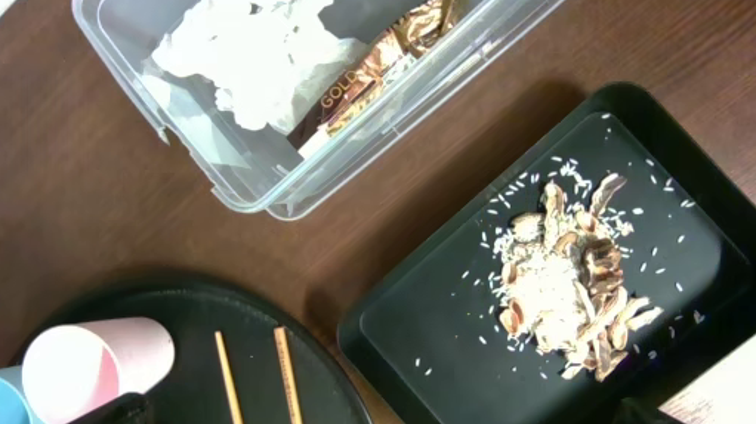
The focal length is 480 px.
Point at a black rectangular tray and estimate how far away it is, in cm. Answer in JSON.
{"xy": [509, 423], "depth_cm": 36.9}
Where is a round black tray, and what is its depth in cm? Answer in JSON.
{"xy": [197, 306], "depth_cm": 39.9}
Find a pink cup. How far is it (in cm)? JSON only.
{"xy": [98, 359], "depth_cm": 35.1}
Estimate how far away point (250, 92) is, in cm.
34.9
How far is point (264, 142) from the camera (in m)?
0.370
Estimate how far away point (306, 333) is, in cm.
37.9
